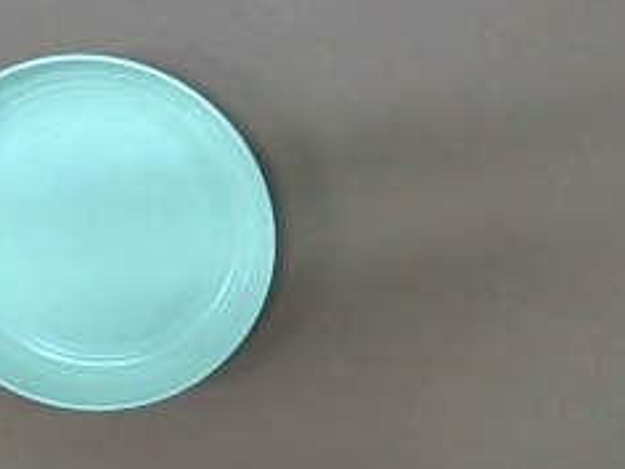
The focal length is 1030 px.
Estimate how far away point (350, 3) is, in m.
0.540
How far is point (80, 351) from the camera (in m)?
0.581
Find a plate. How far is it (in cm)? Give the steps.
Location: (88, 210)
Endpoints: (90, 56), (90, 409)
Size in pixels = 409 - 56 = 353 px
Real size ≈ 19.8 cm
Distance from the camera = focal length * real size / size in pixels = 1030 * 19.8 / 353 = 57.8 cm
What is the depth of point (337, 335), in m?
0.585
